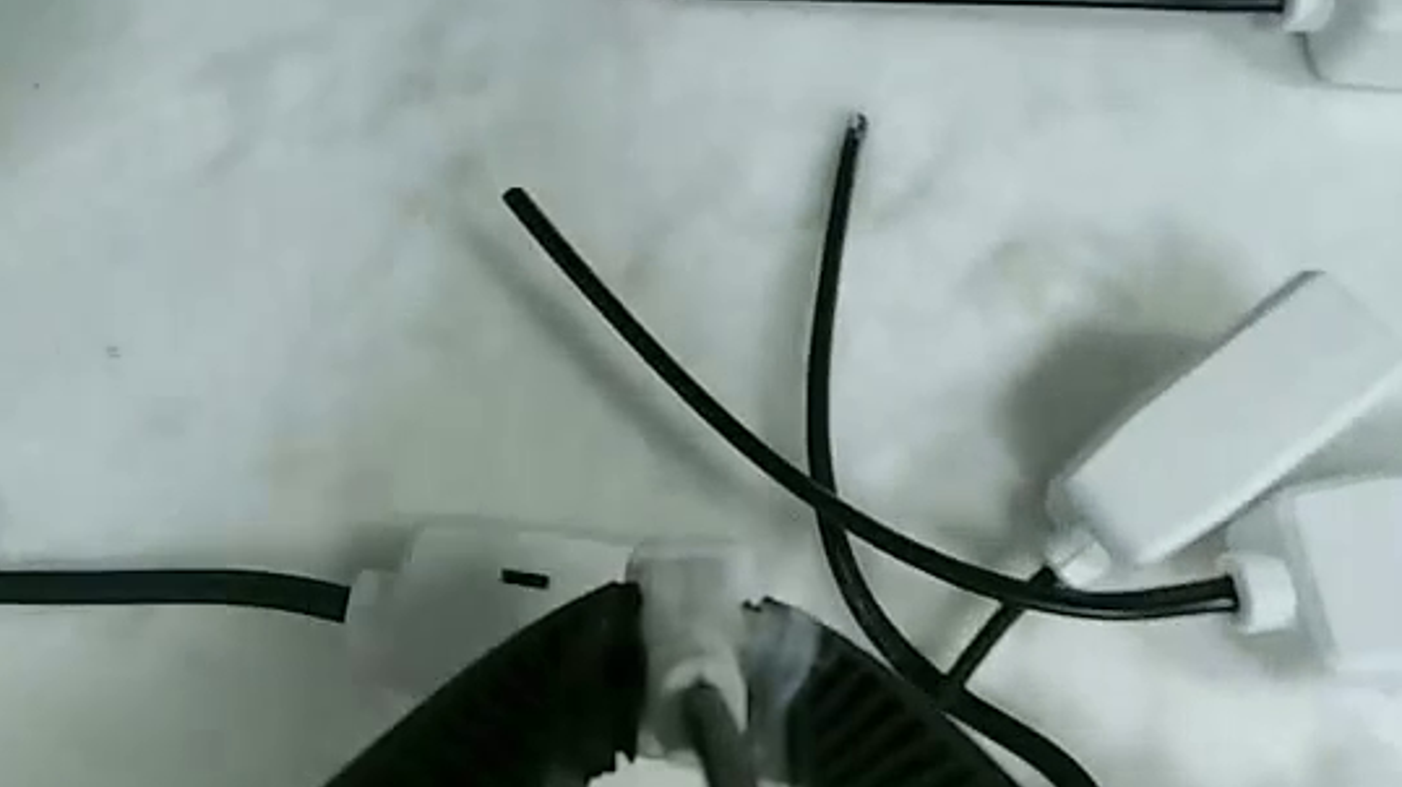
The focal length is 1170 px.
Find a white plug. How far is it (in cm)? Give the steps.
Location: (1309, 360)
Endpoints: (1054, 565), (1369, 313)
Size in pixels = √((1369 − 1054)² + (565 − 313)²) = 403 px
True size ≈ 5.6 cm
Distance = focal length × true size ÷ size in pixels = 1170 × 5.6 ÷ 403 = 16.3 cm
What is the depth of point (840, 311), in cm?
19.6
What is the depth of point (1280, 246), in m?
0.205
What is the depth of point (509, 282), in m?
0.194
